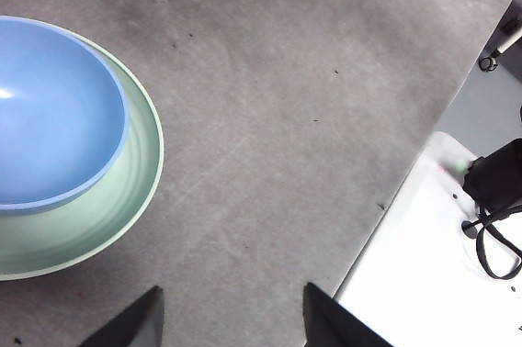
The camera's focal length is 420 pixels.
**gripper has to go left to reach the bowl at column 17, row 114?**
yes

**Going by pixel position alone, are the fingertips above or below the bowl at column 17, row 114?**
below

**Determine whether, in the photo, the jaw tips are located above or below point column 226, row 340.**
above

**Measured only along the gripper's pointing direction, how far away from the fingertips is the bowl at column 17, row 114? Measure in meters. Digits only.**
0.181

